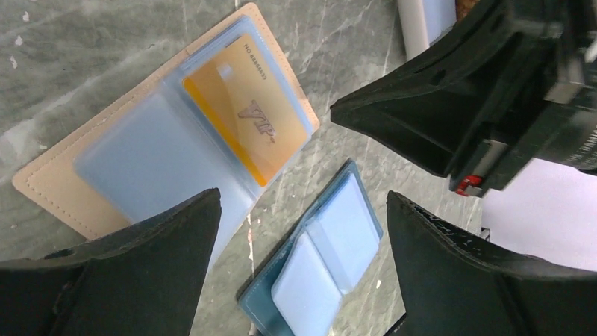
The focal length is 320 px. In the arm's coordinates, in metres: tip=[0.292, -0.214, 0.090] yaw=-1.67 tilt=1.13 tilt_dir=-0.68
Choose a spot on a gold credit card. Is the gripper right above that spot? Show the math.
Gold credit card: at (233, 89)
Where the gripper would land: (220, 184)
Offset right in the image ≈ 0.007 m
Offset up in the image ≈ 0.058 m
Image right, in the arm's axes = (cos(yaw), sin(yaw)) = (cos(-1.67), sin(-1.67)) = (-0.099, -0.995)
Image up, in the arm's axes = (-sin(yaw), cos(yaw)) = (0.995, -0.099)
Move = offset right × image right + offset up × image up = 0.007 × (-0.099, -0.995) + 0.058 × (0.995, -0.099) = (0.057, -0.013) m
Goal = tip + move = (0.292, -0.214) + (0.057, -0.013) = (0.349, -0.227) m
Length of the move = √(0.057² + (-0.013)²) = 0.058 m
Lined up (within 0.02 m)? 0.058 ≥ 0.02, so no
